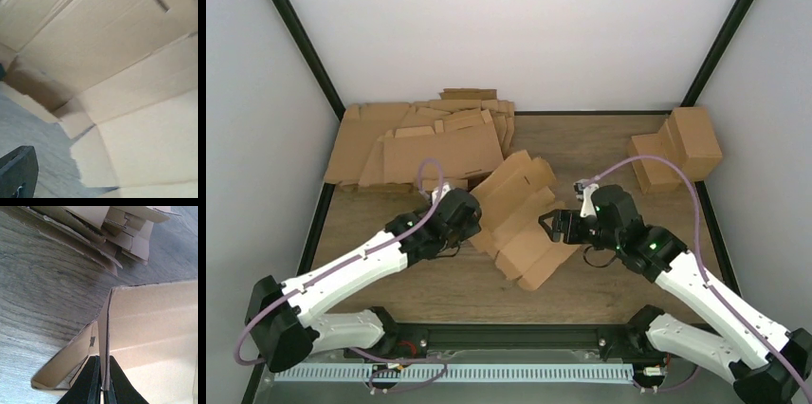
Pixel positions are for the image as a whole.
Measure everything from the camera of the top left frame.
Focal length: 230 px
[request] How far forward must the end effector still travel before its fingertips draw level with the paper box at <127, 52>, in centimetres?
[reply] 16.0 centimetres
